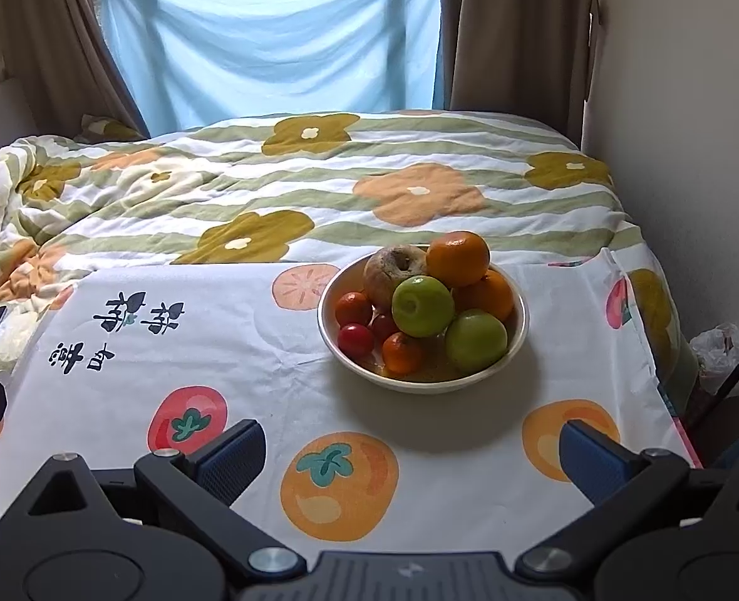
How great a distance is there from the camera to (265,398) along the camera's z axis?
1.329 feet

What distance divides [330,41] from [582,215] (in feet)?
3.724

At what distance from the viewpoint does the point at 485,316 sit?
0.385 m

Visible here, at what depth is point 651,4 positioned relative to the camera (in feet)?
2.839

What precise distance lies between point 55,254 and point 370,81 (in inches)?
47.77

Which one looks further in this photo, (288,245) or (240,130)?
(240,130)

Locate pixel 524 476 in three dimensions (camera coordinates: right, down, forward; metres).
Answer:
(0.119, 0.137, 0.330)

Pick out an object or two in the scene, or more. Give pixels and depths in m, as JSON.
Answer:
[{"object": "cloth", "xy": [252, 367], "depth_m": 0.433}, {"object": "heaped bowl", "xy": [518, 339], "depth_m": 0.393}]

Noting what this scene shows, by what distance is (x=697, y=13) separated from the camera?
0.699 metres

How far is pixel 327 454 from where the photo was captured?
14.15 inches

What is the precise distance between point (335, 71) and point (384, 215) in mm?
926

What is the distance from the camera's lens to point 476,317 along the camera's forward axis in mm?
386

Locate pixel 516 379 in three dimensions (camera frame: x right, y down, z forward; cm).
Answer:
(13.2, 7.1, 40.3)

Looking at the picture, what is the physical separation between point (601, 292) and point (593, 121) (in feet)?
3.776

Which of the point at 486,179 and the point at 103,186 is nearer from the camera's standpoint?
the point at 486,179

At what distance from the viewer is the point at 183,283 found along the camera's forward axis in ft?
1.770

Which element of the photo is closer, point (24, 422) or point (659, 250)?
point (24, 422)

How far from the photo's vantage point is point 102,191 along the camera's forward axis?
1.128 meters
